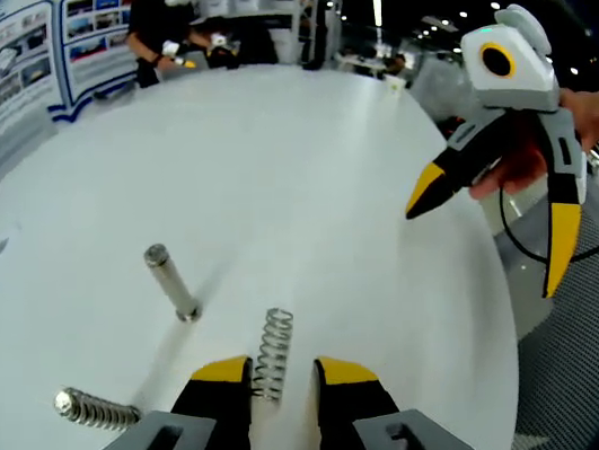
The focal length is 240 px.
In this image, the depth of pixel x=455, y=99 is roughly 82.6 centimeters.
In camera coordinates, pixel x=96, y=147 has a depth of 31.8 centimeters.
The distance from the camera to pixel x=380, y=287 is 15.6 centimeters.
